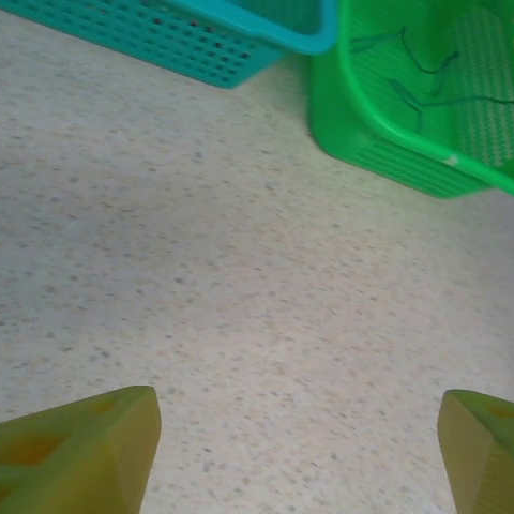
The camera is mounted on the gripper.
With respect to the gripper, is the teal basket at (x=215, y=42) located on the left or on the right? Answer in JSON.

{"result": "left"}

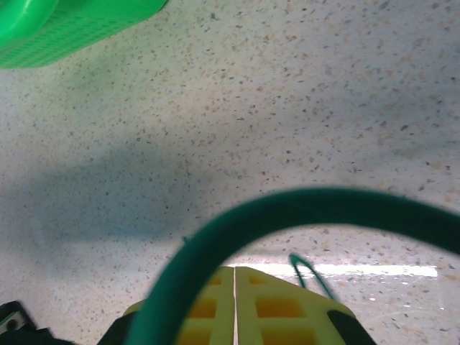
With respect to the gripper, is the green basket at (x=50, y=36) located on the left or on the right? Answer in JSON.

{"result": "left"}

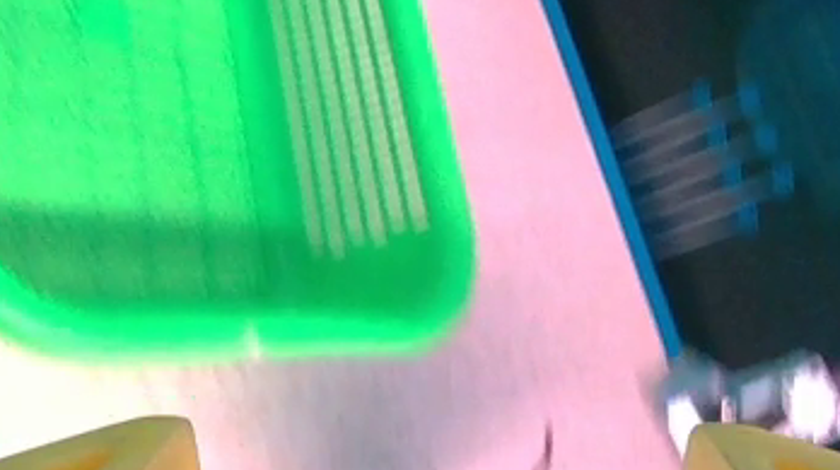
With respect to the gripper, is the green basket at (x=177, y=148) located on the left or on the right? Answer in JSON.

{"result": "left"}

